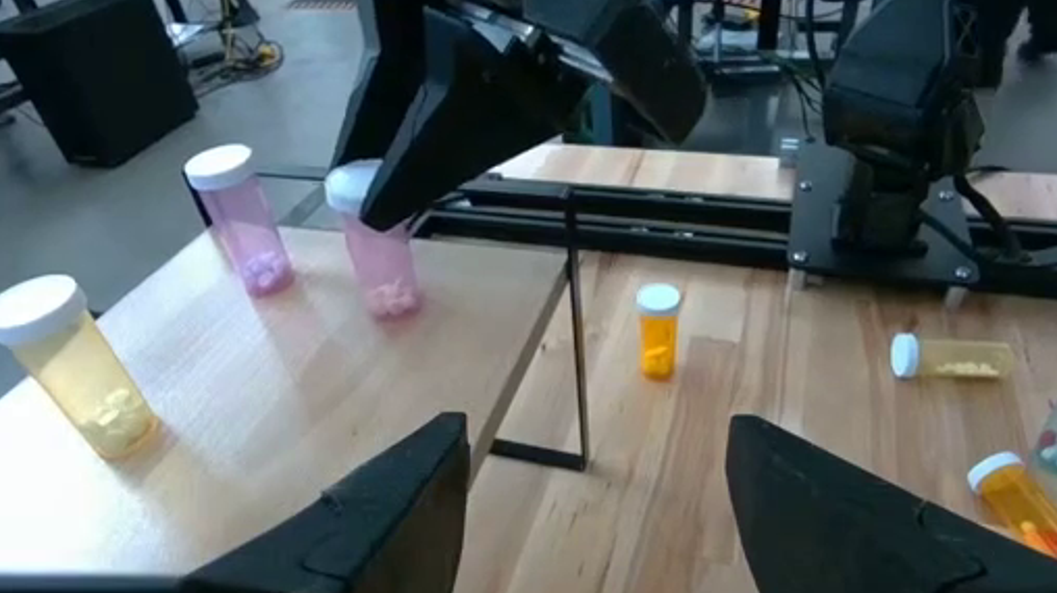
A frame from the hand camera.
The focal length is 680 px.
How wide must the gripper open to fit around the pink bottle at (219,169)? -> 1.0 in
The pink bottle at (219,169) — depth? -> 10.6 in
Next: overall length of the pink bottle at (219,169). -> 2.5 in
